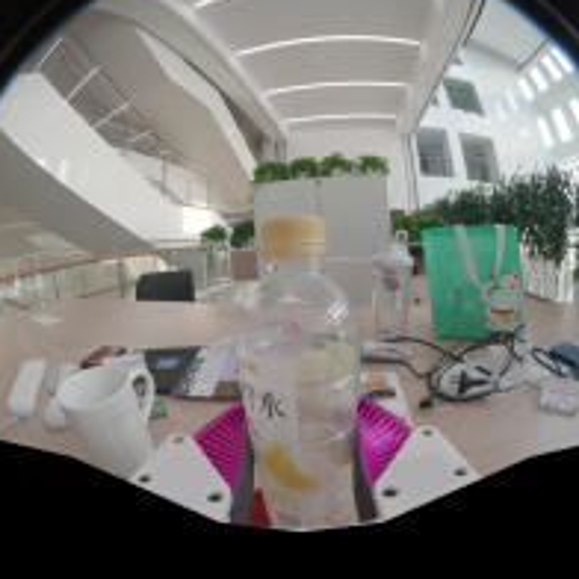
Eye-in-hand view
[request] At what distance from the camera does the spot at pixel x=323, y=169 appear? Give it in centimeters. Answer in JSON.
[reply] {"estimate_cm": 289.9}
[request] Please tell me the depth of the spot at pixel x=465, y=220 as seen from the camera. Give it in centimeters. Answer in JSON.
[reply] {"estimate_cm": 354.4}
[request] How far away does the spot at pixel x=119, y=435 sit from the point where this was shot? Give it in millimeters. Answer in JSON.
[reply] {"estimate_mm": 160}
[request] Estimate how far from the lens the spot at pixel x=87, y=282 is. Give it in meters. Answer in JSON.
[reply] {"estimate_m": 3.011}
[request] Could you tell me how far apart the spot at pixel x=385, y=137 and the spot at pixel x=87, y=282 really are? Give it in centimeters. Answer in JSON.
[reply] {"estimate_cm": 793.0}
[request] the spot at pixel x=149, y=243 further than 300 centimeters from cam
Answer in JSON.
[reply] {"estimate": true}
